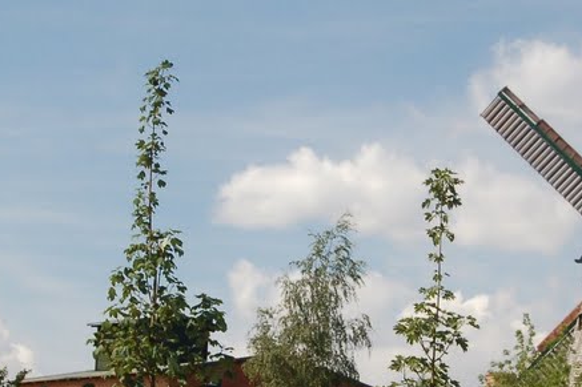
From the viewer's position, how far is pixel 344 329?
50.5m

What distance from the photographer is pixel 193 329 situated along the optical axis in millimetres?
16036

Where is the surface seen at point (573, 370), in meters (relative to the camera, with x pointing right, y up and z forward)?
(11.91, -7.48, 59.72)

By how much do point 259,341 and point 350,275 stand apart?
4104 mm

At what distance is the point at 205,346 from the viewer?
635 inches

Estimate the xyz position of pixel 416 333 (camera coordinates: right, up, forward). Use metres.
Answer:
(1.49, -1.67, 16.92)

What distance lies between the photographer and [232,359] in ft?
55.2

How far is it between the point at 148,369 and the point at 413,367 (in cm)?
323

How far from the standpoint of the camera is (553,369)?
4974 cm

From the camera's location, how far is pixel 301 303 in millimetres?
50189

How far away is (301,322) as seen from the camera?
49.8 meters

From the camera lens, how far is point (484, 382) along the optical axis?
5481 cm

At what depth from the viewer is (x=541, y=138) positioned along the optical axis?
212 feet

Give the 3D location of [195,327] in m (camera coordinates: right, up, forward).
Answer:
(-1.08, -1.51, 16.04)
